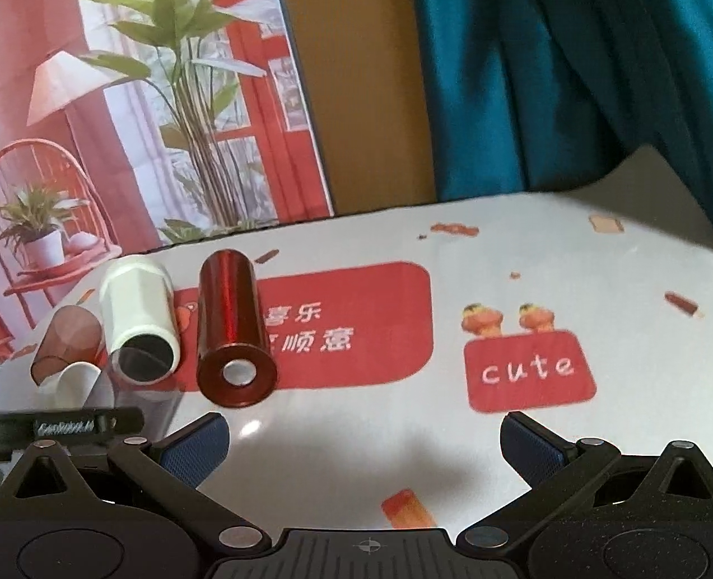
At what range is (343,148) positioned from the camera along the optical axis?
71.2 cm

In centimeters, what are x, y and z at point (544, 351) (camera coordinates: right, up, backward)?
(14.4, -4.6, -29.6)

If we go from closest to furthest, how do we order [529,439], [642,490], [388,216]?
[642,490] < [529,439] < [388,216]

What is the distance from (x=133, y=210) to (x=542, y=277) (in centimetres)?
81.7

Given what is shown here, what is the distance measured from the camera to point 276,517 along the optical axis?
0.746ft

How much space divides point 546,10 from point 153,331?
0.509 m

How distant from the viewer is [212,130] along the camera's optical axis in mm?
736

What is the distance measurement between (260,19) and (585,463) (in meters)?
0.801

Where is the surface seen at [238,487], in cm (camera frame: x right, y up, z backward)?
(-8.0, -13.2, -25.1)

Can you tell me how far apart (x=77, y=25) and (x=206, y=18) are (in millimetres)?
291

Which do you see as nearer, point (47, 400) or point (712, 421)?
point (712, 421)

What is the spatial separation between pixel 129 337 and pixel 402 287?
261 mm

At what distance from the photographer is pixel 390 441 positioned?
26.2 centimetres

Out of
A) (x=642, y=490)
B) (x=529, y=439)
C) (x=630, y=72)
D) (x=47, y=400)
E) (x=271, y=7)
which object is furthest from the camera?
(x=271, y=7)

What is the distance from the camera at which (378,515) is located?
0.714ft

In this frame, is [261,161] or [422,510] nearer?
[422,510]

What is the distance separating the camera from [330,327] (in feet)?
1.247

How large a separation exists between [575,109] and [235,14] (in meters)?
0.593

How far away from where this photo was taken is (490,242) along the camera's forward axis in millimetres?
446

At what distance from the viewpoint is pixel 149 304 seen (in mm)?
357

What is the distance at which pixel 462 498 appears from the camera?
0.706 feet

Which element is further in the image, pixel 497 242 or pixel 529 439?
pixel 497 242

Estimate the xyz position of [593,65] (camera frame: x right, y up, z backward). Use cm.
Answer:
(25.7, 25.1, -35.8)
